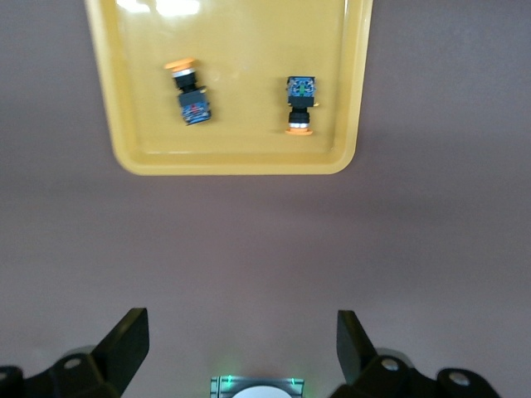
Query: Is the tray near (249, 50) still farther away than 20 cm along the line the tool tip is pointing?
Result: Yes
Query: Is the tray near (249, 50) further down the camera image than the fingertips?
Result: No
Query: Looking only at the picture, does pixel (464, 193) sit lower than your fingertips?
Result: No
